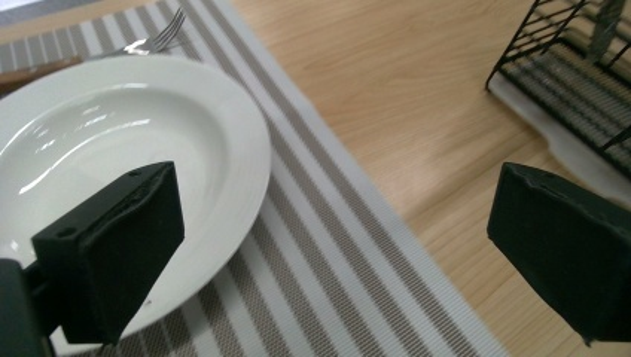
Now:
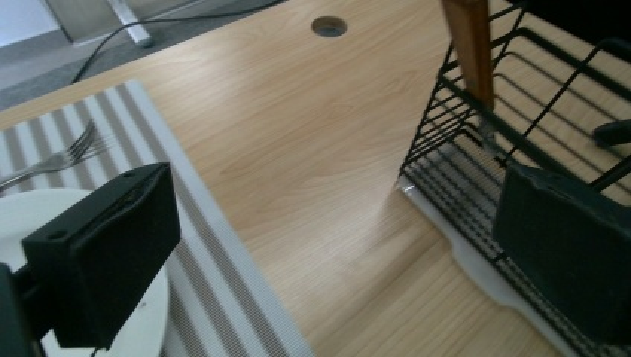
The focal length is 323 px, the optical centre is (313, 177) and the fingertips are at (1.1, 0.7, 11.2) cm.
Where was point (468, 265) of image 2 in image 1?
[567, 161]
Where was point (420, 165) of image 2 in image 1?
[517, 68]
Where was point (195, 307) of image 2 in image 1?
[287, 180]
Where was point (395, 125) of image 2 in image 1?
[478, 41]
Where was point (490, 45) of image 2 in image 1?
out of view
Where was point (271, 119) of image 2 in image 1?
[352, 28]
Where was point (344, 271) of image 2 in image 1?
[433, 159]
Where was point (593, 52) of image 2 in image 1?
out of view
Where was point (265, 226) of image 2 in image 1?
[351, 115]
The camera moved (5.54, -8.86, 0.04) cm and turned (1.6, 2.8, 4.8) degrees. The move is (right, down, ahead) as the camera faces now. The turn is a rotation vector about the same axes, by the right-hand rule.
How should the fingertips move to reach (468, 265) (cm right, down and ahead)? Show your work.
Same point in image 1: (567, 161)
Lens distortion: small
Corrected for the turn = (567, 161) rotated by (-1.6, -2.8, -4.8) degrees = (540, 151)
Disparity in y = 151 - 265 = -114 px
Pixels from centre = 151 - 177 = -26 px
Depth = (focal length × move down - pixels from centre × move ahead) / disparity = (323 × (-8.86) - (-26) × 0.04) / (-114) = (-2861.78 - (-1.04)) / (-114) = -2860.74 / (-114) = 25.1 cm
Right of the camera = (x - centre x) × depth / focal length = (468 - 313) × 25.1 / 323 = 12.0 cm
Down from the camera = (y - centre y) × depth / focal length = (265 - 177) × 25.1 / 323 = 6.8 cm
From the fingertips = (right, down, depth) - fingertips = (12.0, 6.8, 25.1) - (1.1, 0.7, 11.2) = (10.9, 6.1, 13.9) cm
Would closing now pinch that exact spot? no
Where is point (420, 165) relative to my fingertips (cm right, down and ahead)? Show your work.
Same point in image 1: (517, 68)
Lens distortion: small
Corrected for the turn = (517, 68) rotated by (-1.6, -2.8, -4.8) degrees = (485, 65)
Disparity in y = 65 - 165 = -100 px
Pixels from centre = 65 - 177 = -112 px
Depth = (focal length × move down - pixels from centre × move ahead) / disparity = (323 × (-8.86) - (-112) × 0.04) / (-100) = (-2861.78 - (-4.48)) / (-100) = -2857.3 / (-100) = 28.6 cm
Right of the camera = (x - centre x) × depth / focal length = (420 - 313) × 28.6 / 323 = 9.5 cm
Down from the camera = (y - centre y) × depth / focal length = (165 - 177) × 28.6 / 323 = -1.1 cm
From the fingertips = (right, down, depth) - fingertips = (9.5, -1.1, 28.6) - (1.1, 0.7, 11.2) = (8.4, -1.8, 17.4) cm
Would closing now pinch that exact spot? no
